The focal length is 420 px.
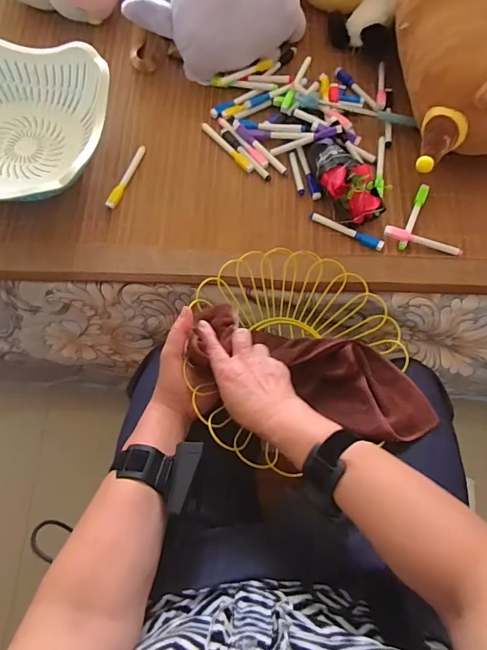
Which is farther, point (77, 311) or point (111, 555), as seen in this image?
point (77, 311)

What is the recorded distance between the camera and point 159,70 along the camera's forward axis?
27.39 inches

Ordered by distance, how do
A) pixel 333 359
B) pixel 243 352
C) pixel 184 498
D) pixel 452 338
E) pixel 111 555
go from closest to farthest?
pixel 111 555 → pixel 184 498 → pixel 243 352 → pixel 333 359 → pixel 452 338

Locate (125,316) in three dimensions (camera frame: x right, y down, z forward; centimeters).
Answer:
(-17.7, -1.2, 62.6)

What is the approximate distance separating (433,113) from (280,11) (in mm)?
282

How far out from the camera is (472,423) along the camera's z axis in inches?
63.68

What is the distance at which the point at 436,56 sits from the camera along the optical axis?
54.3 cm

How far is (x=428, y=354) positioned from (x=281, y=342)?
0.266 m

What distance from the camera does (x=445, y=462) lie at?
52.3 cm

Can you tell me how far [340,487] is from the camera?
365 millimetres

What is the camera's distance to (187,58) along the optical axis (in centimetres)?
65.2

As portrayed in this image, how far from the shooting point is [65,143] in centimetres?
63.0

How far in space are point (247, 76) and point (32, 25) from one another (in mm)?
406

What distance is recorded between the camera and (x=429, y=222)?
61.9cm

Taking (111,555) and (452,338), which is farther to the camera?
(452,338)

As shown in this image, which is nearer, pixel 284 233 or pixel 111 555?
pixel 111 555

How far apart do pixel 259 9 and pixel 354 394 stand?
577 mm

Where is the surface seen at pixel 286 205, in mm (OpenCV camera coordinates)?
(64, -177, 620)

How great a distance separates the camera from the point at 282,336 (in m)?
0.584

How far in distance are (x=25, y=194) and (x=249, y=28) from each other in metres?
0.418

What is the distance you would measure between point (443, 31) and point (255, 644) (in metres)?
0.671

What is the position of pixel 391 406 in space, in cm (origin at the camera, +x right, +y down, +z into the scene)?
(18.2, 10.0, 51.2)

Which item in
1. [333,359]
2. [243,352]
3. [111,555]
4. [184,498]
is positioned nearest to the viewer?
[111,555]
